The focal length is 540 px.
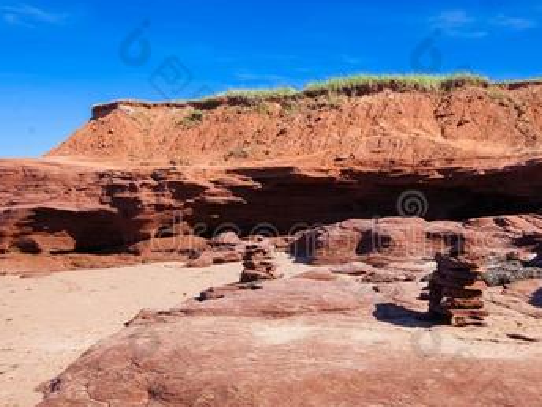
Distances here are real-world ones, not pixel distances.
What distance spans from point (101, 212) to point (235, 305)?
1499cm

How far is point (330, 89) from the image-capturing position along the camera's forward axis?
3290 cm

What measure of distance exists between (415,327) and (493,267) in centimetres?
541

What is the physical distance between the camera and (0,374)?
25.5ft

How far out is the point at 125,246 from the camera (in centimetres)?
2281

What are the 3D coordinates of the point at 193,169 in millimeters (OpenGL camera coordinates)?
(-3158, 1375, -23077)

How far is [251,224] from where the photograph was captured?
2359 cm

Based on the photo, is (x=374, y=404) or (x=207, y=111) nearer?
(x=374, y=404)

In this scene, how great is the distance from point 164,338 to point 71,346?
288 centimetres

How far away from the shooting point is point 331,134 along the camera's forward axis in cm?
2918

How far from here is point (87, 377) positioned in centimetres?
644

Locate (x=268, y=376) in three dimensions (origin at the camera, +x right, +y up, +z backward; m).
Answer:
(-0.02, -1.80, -5.62)

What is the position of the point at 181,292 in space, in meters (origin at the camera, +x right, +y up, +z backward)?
(-2.28, -2.32, -14.35)

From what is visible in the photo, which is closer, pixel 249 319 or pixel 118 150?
pixel 249 319

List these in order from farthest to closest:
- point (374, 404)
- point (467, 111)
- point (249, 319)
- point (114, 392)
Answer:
point (467, 111) → point (249, 319) → point (114, 392) → point (374, 404)

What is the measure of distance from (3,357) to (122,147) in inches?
1017

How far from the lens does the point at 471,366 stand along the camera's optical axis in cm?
560

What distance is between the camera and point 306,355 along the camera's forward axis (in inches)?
244

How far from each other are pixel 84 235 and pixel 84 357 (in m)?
16.5

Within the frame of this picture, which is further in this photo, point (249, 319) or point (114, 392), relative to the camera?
point (249, 319)

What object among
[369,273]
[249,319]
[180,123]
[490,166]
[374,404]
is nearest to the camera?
[374,404]

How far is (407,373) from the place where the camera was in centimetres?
552

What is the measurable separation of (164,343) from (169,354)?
42cm
